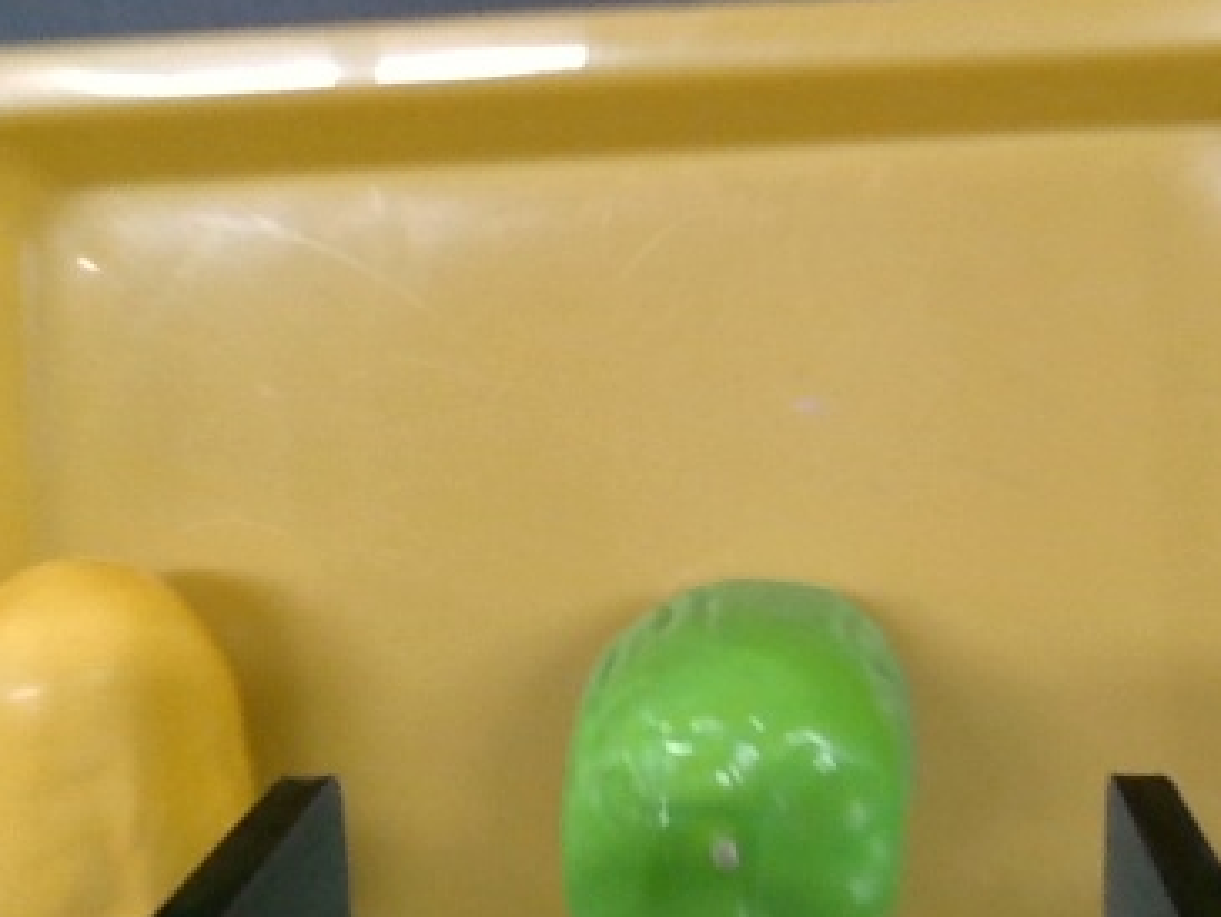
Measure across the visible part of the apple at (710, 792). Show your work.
True span ≈ 5.7 cm
Opposite edges: (566, 777), (908, 813)
Span in the image = √((908 − 566)² + (813 − 777)²) = 344 px
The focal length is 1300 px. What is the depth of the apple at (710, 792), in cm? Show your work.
Distance from the camera = focal length × true span / span in the image = 1300 × 5.7 / 344 = 21.5 cm
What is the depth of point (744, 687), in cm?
21.1
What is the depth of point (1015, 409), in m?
0.283
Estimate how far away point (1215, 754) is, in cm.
28.0
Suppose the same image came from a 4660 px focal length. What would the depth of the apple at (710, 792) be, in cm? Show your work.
Distance from the camera = focal length × true span / span in the image = 4660 × 5.7 / 344 = 77.2 cm
